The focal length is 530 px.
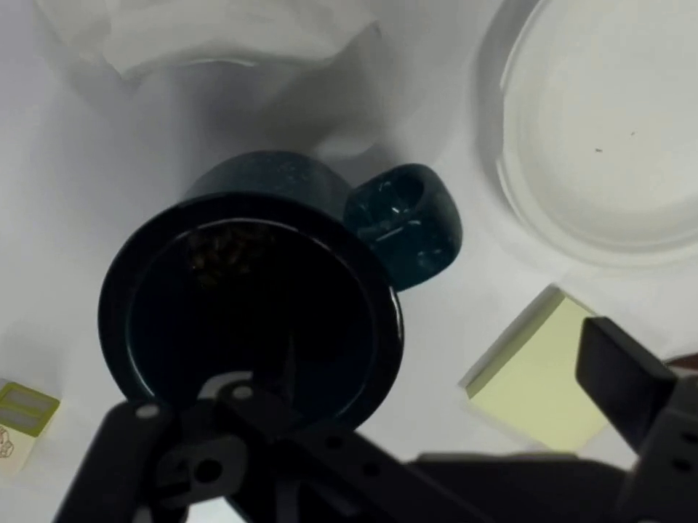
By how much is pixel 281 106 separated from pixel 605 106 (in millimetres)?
144

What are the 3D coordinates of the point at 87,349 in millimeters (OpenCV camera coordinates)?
(-139, 47, 280)

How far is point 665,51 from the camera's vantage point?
0.764 ft

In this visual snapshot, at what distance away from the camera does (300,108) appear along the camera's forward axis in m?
0.235

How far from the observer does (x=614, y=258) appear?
10.24 inches

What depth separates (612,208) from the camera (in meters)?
0.261

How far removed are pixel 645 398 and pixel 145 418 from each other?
0.112 metres

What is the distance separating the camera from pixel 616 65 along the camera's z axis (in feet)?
0.766

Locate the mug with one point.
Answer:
(254, 290)

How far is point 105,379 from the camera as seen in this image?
0.944 ft

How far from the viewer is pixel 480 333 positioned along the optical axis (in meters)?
0.287

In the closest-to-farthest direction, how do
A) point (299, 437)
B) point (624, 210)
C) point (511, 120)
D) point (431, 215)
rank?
point (299, 437) < point (431, 215) < point (511, 120) < point (624, 210)

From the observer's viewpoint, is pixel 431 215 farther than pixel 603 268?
No

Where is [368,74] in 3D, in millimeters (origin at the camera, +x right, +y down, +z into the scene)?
(9, -81, 231)

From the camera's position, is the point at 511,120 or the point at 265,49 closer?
the point at 265,49

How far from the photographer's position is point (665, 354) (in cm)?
30.0

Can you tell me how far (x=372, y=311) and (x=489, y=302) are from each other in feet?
0.423

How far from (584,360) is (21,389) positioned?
28.0 cm
